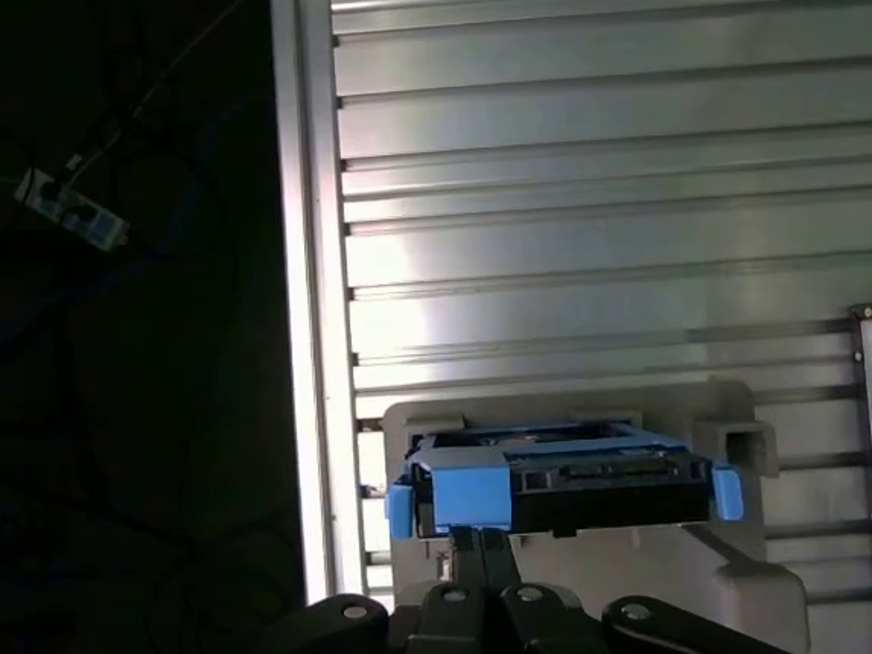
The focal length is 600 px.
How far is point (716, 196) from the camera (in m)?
0.364
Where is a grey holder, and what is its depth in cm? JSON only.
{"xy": [735, 554], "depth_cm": 23.9}
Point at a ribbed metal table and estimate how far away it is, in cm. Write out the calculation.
Pixel: (591, 180)
Edge pixels: (350, 317), (842, 317)
Apparent size = 842 - 350 = 492 px
Real size: about 29.7 cm
Depth = focal length * real size / apparent size = 600 * 29.7 / 492 = 36.2 cm
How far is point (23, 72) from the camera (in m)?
1.224
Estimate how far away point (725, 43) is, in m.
0.368
